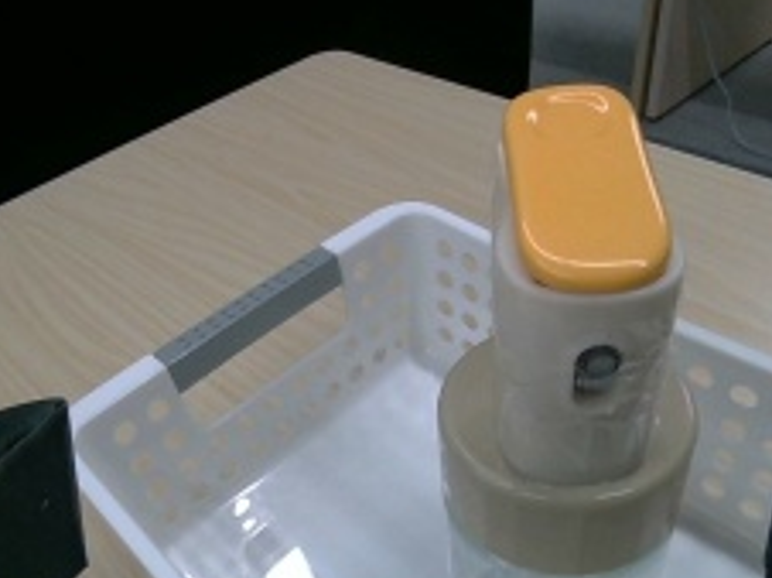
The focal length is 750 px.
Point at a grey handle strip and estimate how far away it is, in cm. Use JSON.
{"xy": [216, 336], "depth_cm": 26.3}
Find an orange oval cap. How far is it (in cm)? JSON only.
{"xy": [589, 227], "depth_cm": 12.9}
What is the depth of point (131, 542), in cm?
20.3
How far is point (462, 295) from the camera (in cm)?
30.6
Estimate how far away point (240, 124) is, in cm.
54.6
